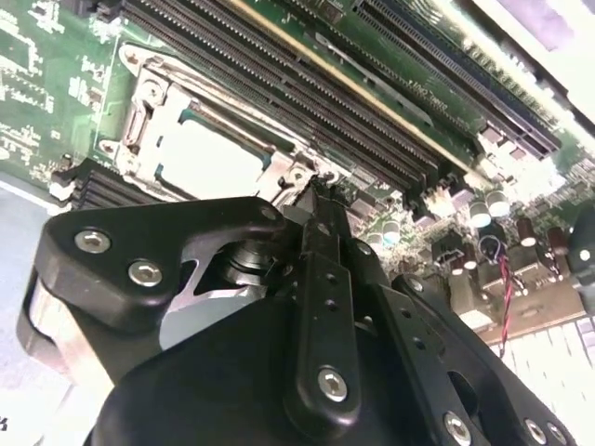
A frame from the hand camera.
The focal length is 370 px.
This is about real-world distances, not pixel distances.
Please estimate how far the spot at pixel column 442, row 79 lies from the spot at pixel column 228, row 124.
83 millimetres.

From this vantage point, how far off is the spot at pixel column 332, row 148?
159 millimetres.

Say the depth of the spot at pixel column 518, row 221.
170 millimetres.

